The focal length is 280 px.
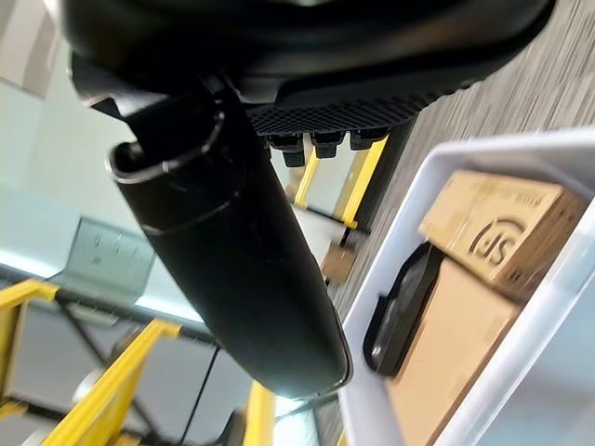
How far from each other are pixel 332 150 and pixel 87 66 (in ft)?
0.31

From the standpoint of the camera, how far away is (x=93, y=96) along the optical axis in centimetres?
4.6

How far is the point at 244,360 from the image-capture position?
0.07 meters

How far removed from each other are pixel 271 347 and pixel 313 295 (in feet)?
0.05

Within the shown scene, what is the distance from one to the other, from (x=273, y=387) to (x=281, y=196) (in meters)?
0.05

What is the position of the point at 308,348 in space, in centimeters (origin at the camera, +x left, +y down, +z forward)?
(-0.3, 2.6, 6.3)

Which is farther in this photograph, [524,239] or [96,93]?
[524,239]

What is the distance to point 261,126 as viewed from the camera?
6.9cm

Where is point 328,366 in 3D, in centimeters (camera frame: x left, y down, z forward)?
(-0.8, 3.3, 6.8)

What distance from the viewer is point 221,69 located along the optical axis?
4.7 centimetres

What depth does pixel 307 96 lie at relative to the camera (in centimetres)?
5.3

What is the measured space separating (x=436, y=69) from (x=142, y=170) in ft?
0.17

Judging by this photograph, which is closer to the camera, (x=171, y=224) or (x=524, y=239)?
(x=171, y=224)

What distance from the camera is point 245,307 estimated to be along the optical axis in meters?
0.06

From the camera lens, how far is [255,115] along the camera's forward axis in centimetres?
6.2

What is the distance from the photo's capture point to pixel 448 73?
4.8 cm

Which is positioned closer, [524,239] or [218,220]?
[218,220]

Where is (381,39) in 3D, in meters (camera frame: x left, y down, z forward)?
(-0.013, -0.029, 0.042)

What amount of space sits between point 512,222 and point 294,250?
0.44 meters

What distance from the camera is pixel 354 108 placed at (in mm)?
61
